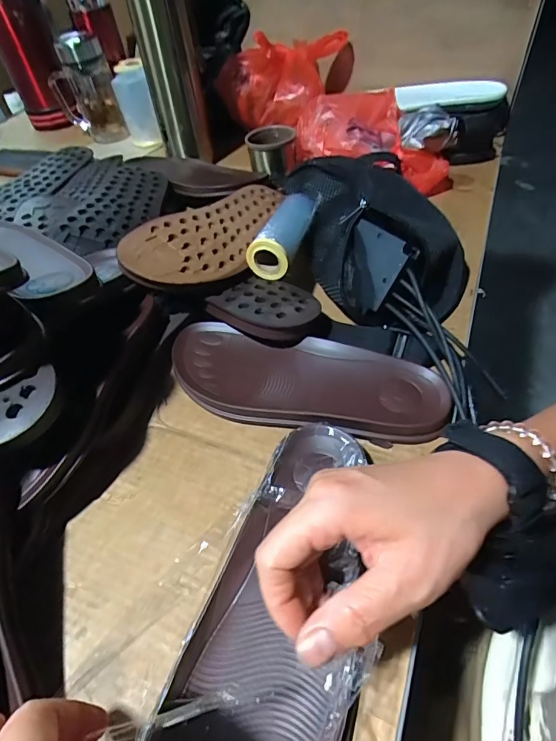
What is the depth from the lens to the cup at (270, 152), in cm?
62.1
